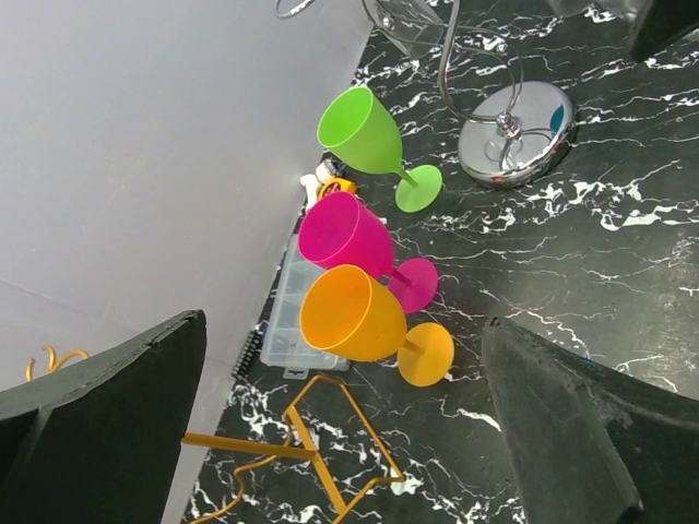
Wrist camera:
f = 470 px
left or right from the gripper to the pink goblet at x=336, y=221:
left
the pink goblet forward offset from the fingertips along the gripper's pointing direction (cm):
29.0
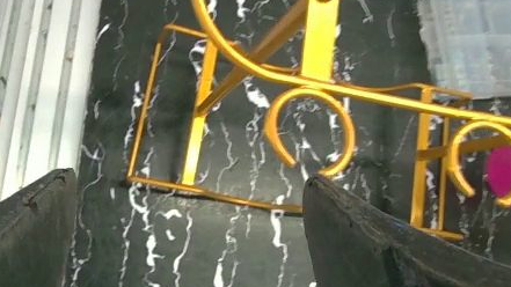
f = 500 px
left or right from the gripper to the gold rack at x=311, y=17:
right
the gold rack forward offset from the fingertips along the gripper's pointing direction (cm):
7.3
